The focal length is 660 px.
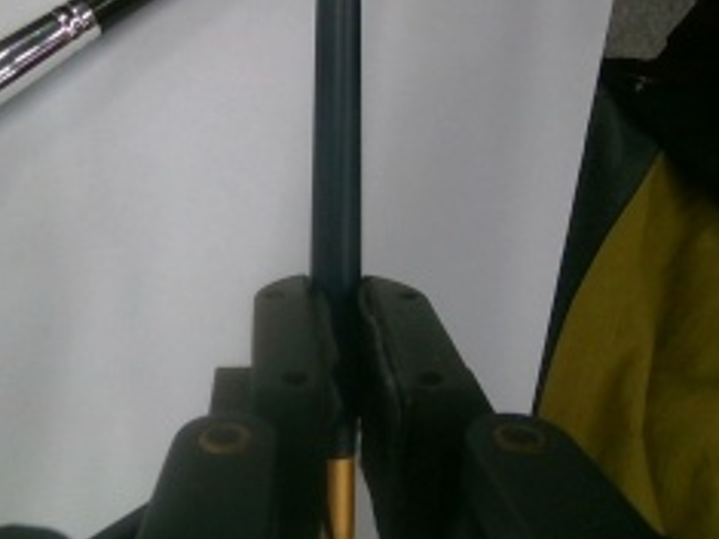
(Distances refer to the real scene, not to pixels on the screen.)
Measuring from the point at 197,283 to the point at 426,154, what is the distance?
8.0 cm

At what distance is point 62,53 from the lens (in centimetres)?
17.1

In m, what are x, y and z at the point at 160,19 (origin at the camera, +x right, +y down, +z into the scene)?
(-0.058, -0.073, 0.189)

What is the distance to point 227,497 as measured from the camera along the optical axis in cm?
5.8

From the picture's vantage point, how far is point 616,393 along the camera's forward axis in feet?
0.89

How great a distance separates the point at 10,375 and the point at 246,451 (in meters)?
0.12

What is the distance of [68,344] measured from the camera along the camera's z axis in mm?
161

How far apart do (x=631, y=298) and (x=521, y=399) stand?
117 mm

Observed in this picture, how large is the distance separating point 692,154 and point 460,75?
0.14 metres

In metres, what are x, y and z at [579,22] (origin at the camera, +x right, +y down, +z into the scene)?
(0.072, -0.082, 0.235)

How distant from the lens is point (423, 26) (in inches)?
8.53

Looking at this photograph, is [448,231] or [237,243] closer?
[237,243]

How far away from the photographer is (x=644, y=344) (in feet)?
0.92

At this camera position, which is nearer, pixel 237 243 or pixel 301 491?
pixel 301 491

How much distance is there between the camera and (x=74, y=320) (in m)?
0.16

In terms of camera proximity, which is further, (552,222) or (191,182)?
(552,222)

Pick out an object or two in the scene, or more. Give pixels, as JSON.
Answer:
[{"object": "pencil", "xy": [335, 120]}]

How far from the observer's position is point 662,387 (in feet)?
0.89
